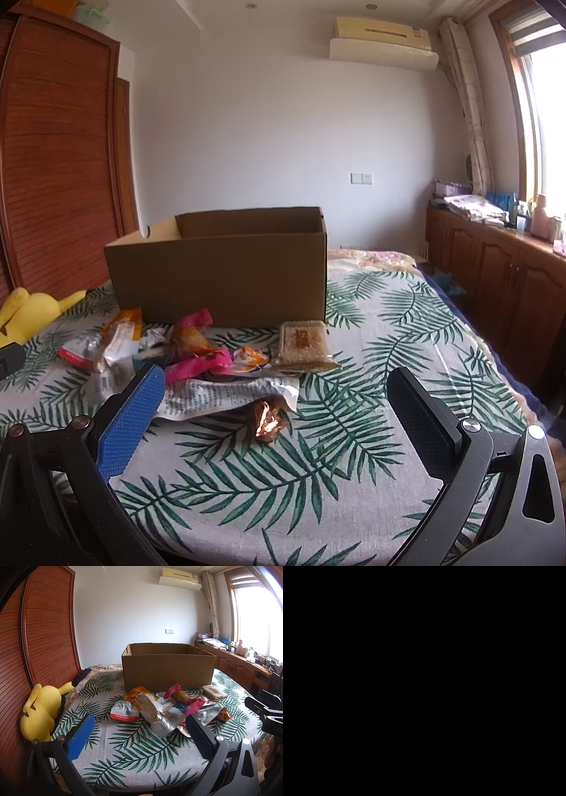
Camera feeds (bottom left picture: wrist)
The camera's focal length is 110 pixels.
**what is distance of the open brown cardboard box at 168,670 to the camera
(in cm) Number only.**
30.7

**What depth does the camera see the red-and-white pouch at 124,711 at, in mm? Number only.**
246

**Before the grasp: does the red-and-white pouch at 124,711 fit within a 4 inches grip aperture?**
Yep

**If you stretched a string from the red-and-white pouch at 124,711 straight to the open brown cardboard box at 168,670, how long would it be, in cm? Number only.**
16.6

